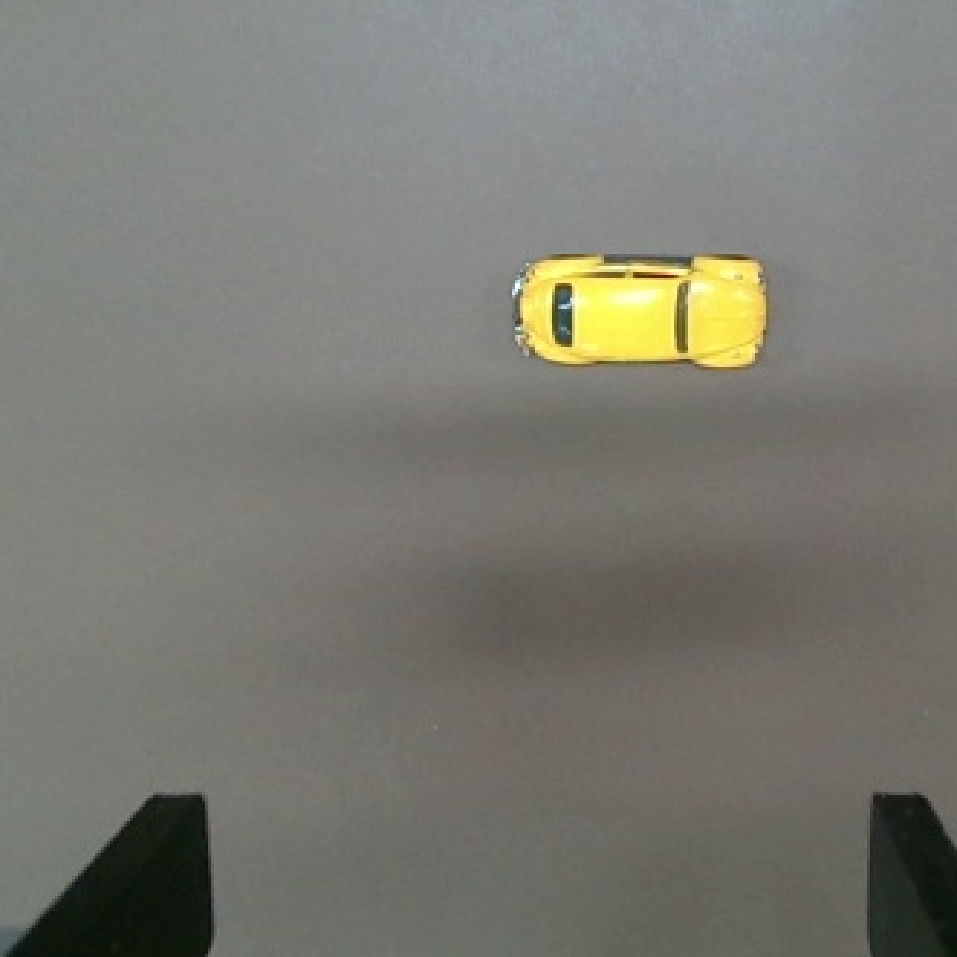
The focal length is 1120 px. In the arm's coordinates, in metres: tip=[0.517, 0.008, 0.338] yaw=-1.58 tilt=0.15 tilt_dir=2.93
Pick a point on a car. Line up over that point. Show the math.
Car: at (588, 310)
Spot straight below the gripper: (611, 364)
Offset right in the image ≈ -0.009 m
Offset up in the image ≈ 0.026 m
Image right, in the arm's axes = (cos(yaw), sin(yaw)) = (cos(-1.58), sin(-1.58)) = (-0.009, -1.000)
Image up, in the arm's axes = (-sin(yaw), cos(yaw)) = (1.000, -0.009)
Move = offset right × image right + offset up × image up = -0.009 × (-0.009, -1.000) + 0.026 × (1.000, -0.009) = (0.026, 0.009) m
Target = tip + move = (0.517, 0.008) + (0.026, 0.009) = (0.543, 0.017) m
Distance to move = √(0.026² + 0.009²) = 0.028 m
Lined up before the move (within 0.02 m)? 0.028 ≥ 0.02, so no
